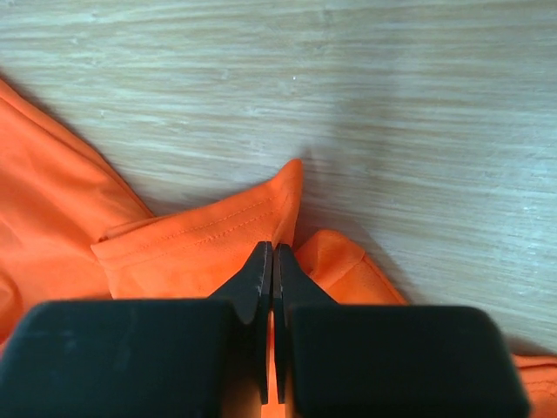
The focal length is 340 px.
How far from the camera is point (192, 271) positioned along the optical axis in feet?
0.599

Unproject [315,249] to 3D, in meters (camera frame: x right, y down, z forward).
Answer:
(0.017, 0.019, 0.163)

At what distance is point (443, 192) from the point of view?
144 millimetres

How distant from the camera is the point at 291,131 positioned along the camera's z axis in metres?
0.161

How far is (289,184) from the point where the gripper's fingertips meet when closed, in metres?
0.032

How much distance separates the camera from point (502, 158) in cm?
13.1

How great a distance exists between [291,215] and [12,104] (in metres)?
0.197

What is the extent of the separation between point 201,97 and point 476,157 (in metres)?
0.130

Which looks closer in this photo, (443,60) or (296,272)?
(296,272)

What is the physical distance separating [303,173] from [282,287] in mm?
85

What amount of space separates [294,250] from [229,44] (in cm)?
10.6

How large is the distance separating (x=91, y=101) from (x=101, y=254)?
0.303 feet

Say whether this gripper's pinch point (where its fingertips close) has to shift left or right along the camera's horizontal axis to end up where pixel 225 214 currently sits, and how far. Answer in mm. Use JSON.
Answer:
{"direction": "left", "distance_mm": 25}

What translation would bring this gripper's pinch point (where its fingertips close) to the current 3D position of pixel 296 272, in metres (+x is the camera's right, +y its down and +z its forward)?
(0.008, 0.001, -0.045)

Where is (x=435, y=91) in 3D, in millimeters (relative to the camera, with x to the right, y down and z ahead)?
(61, -46, 132)

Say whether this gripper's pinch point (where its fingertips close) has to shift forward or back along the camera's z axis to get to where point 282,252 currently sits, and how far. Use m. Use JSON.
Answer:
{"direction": "back", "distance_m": 0.025}

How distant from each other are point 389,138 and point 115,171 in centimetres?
16.7

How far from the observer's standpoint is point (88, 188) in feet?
0.683

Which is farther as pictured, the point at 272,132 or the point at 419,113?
the point at 272,132

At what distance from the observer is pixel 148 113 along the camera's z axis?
19.0cm

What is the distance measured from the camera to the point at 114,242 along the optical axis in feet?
0.629

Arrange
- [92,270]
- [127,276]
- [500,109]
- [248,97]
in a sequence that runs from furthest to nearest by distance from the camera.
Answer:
[92,270] → [127,276] → [248,97] → [500,109]

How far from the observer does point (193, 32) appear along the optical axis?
16.3 centimetres

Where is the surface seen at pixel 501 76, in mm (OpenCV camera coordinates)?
(81, -48, 123)

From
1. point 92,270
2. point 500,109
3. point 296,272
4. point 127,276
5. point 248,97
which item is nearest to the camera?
point 296,272

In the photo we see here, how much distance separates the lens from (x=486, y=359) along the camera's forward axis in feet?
0.103

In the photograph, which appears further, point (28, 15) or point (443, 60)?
point (28, 15)
